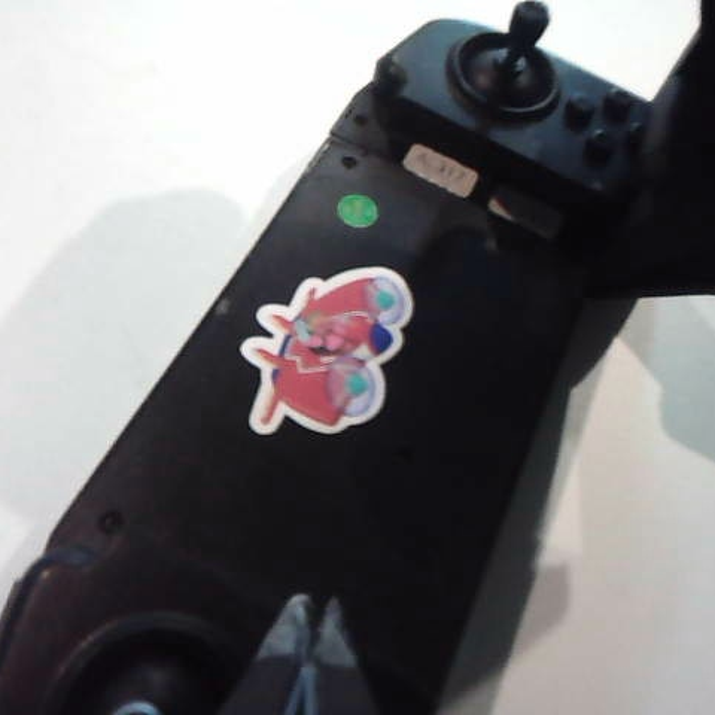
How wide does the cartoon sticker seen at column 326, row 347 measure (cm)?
3.6

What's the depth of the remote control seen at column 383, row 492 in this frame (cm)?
14.4

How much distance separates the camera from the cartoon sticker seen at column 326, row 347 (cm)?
15.5

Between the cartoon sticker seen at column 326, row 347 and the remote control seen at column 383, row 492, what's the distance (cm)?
3.5

